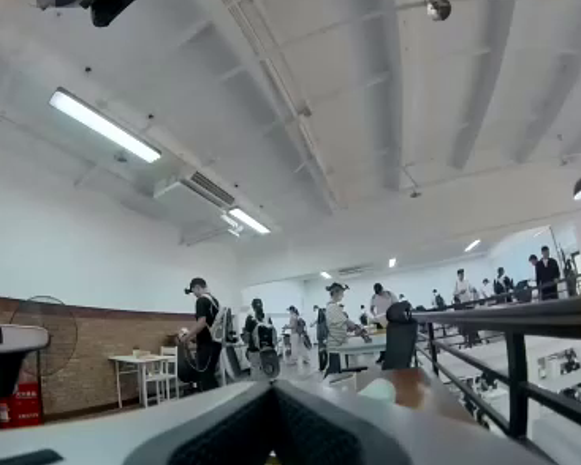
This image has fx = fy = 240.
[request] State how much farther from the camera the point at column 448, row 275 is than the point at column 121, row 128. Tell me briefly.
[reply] Around 9.3ft deeper.
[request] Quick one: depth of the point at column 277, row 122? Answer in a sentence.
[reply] It's 9.3ft away.
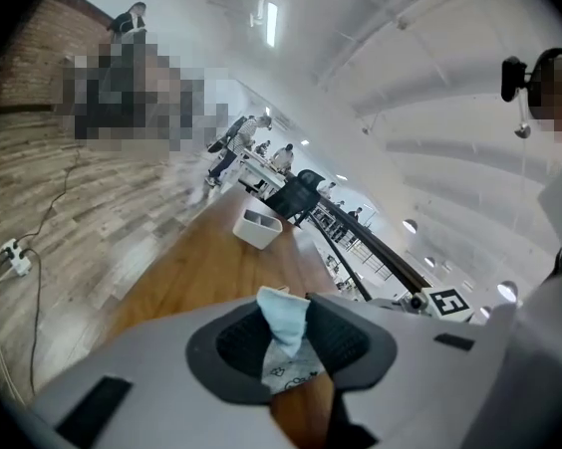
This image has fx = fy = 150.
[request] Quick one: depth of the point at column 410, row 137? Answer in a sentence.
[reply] It's 8.2ft away.
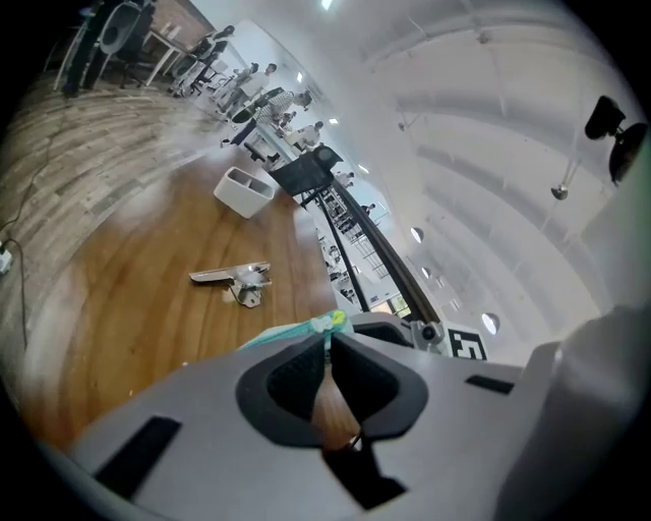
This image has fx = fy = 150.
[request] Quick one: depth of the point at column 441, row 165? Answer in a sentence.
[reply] It's 9.5ft away.
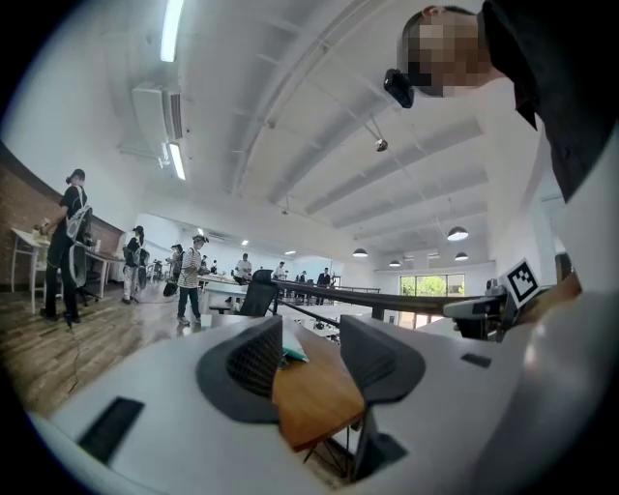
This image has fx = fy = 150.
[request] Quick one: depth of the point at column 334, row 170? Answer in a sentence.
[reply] It's 10.7ft away.
